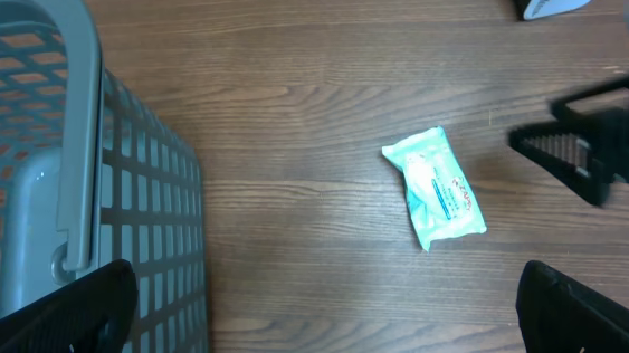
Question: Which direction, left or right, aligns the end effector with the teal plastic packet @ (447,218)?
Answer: right

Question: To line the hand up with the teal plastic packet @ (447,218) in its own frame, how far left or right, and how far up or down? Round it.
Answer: right 0.14m and down 0.17m

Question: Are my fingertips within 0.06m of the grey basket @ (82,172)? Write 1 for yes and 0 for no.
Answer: 0

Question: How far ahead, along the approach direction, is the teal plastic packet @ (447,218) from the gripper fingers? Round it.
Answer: 0.26m

